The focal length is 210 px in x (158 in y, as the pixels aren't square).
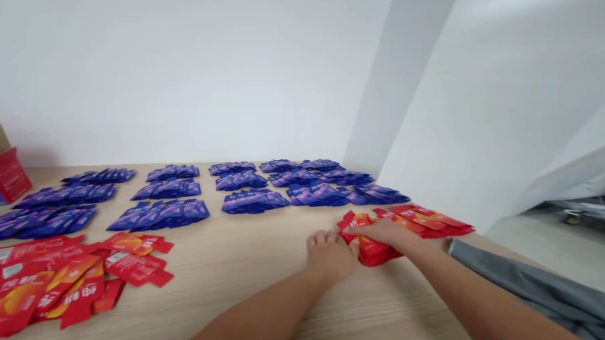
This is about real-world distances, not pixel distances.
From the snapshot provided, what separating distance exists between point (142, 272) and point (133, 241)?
3.92 inches

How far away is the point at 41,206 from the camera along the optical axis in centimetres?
40.5

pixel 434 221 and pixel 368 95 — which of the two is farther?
pixel 368 95

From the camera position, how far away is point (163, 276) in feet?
1.011

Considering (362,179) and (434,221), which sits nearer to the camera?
(434,221)

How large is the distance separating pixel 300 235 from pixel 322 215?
12.4cm

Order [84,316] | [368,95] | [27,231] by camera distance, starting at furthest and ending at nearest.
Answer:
[368,95]
[27,231]
[84,316]

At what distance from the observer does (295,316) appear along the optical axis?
0.250 metres

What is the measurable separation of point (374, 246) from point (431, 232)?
21.6cm

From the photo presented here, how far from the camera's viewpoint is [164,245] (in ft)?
1.222

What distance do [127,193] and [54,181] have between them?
291mm

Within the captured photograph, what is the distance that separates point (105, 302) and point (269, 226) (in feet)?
1.097

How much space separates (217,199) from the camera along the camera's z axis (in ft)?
1.932

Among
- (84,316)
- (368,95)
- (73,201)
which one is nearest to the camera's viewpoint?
(84,316)

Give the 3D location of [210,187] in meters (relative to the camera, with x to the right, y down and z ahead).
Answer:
(-0.306, 0.080, 0.663)

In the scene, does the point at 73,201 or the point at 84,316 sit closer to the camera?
the point at 84,316

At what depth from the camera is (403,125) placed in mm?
981

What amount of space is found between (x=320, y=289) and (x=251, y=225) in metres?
0.247

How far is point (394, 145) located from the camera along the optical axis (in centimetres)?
101.4

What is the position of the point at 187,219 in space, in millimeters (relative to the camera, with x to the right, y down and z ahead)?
(-264, 153, 442)

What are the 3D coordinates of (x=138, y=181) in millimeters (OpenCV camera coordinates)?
(-575, 53, 643)

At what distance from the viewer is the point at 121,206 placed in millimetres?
482

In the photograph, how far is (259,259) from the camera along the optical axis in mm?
390
